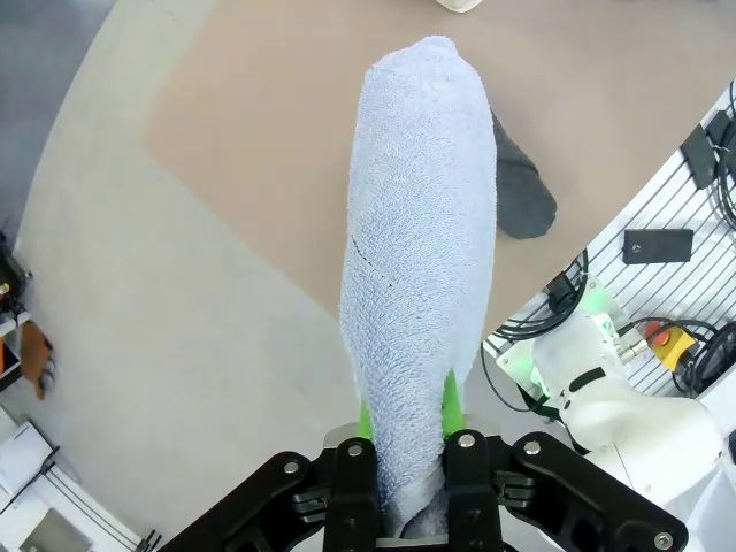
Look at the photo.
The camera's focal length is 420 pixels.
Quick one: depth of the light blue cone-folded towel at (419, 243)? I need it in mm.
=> Estimated at 140 millimeters.
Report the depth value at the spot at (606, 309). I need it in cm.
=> It's roughly 65.7 centimeters from the lens.
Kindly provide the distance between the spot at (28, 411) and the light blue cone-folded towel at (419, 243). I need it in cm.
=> Looks like 360.3 centimeters.
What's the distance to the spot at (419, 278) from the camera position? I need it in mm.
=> Its depth is about 136 millimeters.
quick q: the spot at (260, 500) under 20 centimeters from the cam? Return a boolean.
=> true
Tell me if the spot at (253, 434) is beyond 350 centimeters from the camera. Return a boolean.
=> false
